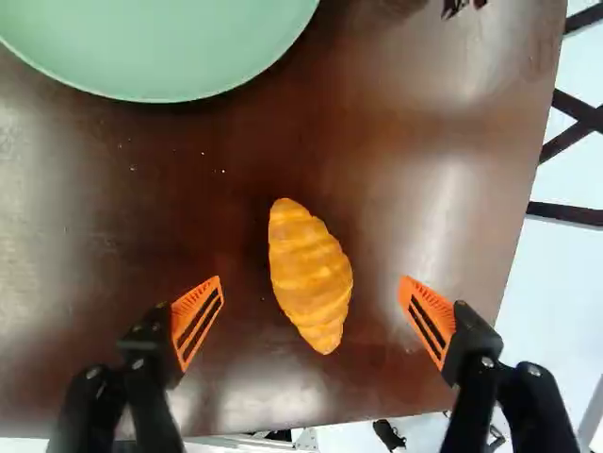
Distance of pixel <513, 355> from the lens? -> 134.5 cm
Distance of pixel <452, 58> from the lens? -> 20.0 cm
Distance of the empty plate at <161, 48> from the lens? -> 15.6 cm
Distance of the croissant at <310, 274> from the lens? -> 17.0 cm
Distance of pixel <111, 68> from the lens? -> 15.1 cm
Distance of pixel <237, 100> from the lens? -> 17.7 cm
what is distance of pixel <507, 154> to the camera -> 22.8 cm
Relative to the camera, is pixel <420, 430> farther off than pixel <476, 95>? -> yes
